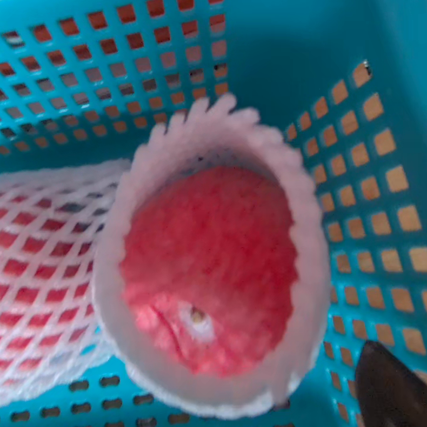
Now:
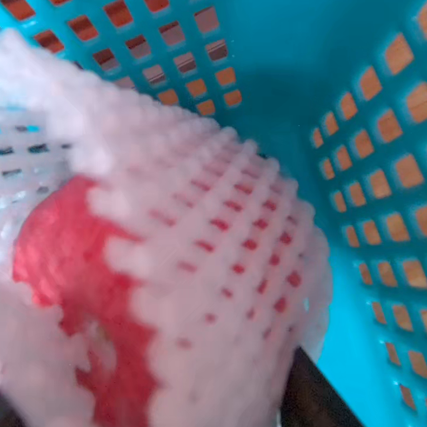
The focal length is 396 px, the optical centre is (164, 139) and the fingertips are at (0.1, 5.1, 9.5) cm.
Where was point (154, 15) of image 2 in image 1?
[186, 40]
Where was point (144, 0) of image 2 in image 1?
[182, 29]
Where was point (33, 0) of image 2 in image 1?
[110, 18]
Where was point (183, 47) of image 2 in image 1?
[198, 64]
